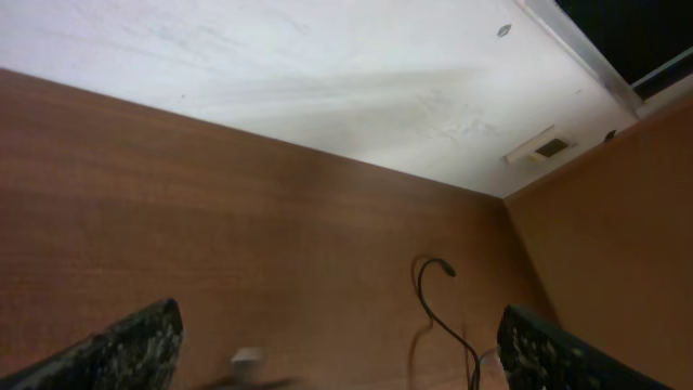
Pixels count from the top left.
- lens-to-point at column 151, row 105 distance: 18.8 inches
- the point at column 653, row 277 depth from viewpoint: 30.3 inches
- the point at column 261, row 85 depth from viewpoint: 19.2 inches
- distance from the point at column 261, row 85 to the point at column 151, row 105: 6.0 inches
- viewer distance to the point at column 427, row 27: 18.2 inches
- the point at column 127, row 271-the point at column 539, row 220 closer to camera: the point at column 127, row 271
